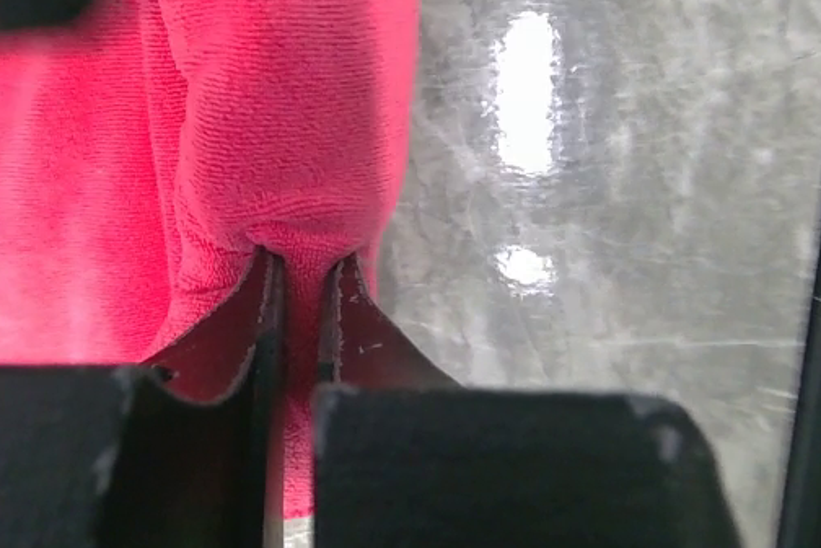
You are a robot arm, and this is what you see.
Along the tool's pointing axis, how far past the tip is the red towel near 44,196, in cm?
~2.3 centimeters.
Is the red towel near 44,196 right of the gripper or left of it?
Left.
